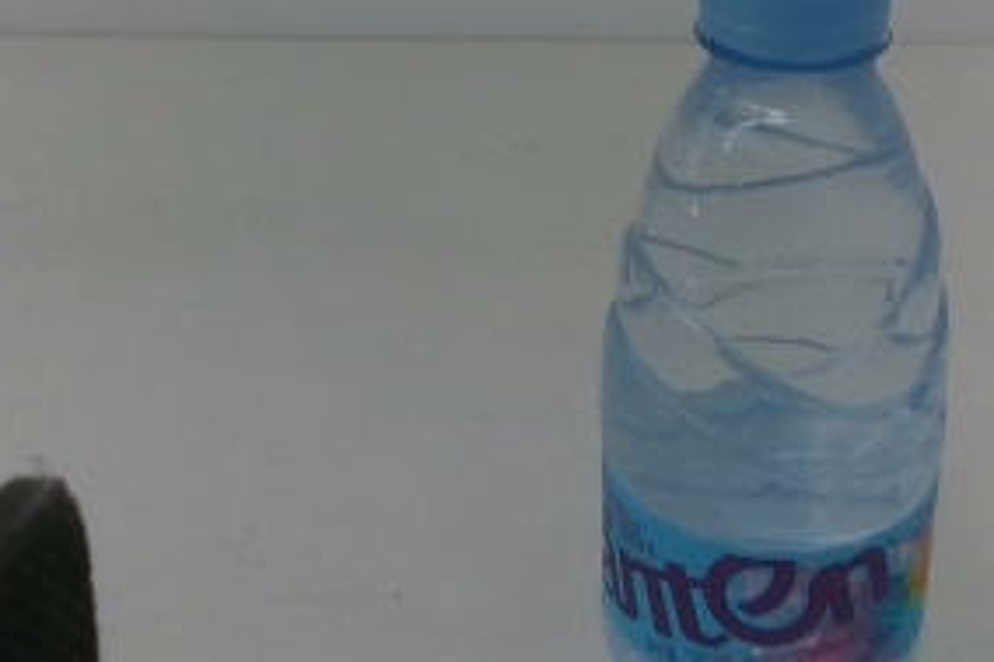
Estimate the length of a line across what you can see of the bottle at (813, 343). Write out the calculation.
Real size ≈ 5.9 cm
Endpoints: (603, 343), (943, 343)
Size in pixels = 943 - 603 = 340 px
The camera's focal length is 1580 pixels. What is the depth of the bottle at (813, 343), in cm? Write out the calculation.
Depth = focal length × real size / size in pixels = 1580 × 5.9 / 340 = 27.4 cm
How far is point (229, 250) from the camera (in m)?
0.497
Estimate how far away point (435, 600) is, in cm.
35.5
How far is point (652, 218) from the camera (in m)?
0.271
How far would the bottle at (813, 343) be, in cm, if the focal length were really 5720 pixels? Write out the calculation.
Depth = focal length × real size / size in pixels = 5720 × 5.9 / 340 = 99.3 cm
